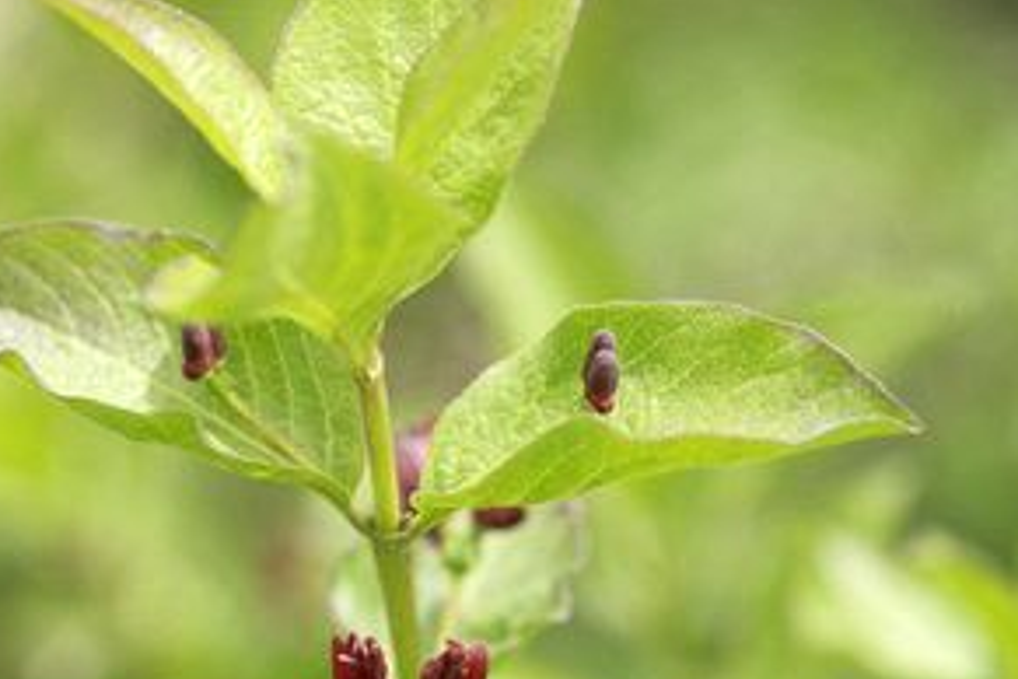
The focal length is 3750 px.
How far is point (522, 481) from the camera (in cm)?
35.8
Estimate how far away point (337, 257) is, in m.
0.340
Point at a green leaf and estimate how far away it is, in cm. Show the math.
Position in the image: (655, 411)
Edge pixels: (435, 442), (869, 376)
Apparent size = sqrt((869 - 435)^2 + (442 - 376)^2) = 439 px
Actual size: about 4.2 cm
Distance from the camera = focal length * actual size / apparent size = 3750 * 4.2 / 439 = 35.9 cm
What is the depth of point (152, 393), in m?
0.362
